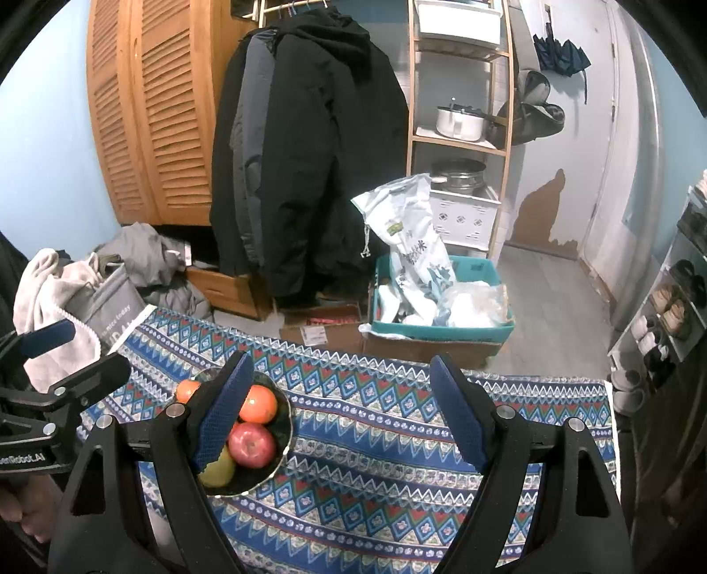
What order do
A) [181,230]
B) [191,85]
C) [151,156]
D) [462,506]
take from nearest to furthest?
[462,506] < [191,85] < [151,156] < [181,230]

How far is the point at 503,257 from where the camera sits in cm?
141.1

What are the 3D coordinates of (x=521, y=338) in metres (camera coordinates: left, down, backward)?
(-0.756, 0.223, -0.953)

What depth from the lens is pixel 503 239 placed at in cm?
106.7

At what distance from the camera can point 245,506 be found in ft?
0.936

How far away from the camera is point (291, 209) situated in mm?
585

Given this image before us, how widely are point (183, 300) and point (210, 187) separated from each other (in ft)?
1.571

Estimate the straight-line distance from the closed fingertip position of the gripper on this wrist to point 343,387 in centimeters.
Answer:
33.2

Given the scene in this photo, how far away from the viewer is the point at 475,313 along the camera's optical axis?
603 millimetres

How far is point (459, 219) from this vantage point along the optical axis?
726 mm

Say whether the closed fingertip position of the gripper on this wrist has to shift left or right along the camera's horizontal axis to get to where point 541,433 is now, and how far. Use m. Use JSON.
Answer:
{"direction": "right", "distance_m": 0.064}

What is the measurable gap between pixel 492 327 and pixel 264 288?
2.644ft

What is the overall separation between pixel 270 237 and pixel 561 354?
120.4 centimetres

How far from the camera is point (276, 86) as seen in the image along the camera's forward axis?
47.6cm

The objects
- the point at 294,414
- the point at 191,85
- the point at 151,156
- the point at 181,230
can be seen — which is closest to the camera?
the point at 294,414

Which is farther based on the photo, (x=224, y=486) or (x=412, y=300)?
(x=412, y=300)

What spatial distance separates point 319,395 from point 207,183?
68.3cm

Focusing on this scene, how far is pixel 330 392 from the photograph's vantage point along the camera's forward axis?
438mm

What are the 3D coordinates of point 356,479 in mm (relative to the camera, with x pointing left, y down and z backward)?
(-21, 279, -322)

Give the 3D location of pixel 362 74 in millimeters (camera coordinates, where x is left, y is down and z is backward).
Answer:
(-59, -609, -612)

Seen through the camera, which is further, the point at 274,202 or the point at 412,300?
the point at 412,300

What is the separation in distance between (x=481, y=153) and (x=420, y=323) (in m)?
0.711

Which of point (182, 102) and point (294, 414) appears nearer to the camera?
point (294, 414)

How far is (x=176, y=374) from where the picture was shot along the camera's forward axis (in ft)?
1.560

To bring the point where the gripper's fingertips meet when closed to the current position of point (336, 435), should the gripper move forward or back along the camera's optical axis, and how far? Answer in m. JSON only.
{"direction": "forward", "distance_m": 0.241}

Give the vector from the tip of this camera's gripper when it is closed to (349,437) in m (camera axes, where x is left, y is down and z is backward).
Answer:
(-0.011, 0.195, -0.241)

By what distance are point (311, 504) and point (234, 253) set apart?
0.654 m
